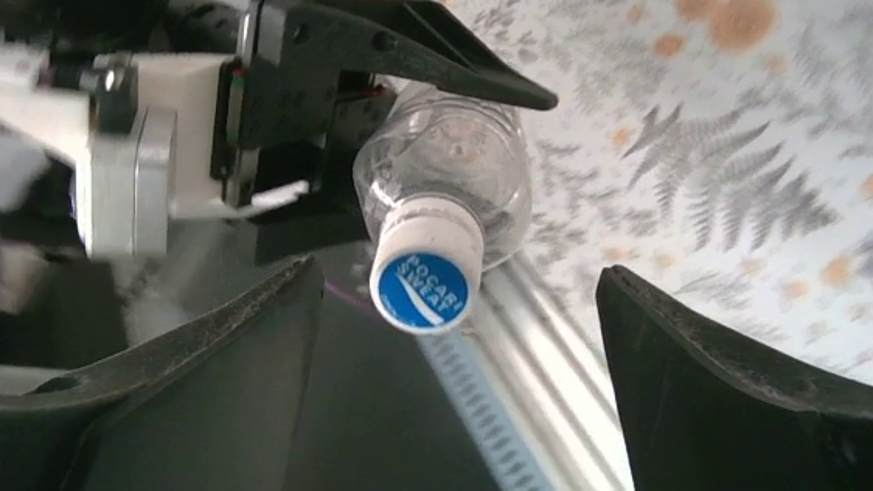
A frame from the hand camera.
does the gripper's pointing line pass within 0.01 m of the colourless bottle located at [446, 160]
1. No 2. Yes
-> 1
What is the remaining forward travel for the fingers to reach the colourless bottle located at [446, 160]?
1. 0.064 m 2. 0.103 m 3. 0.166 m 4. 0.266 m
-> 1
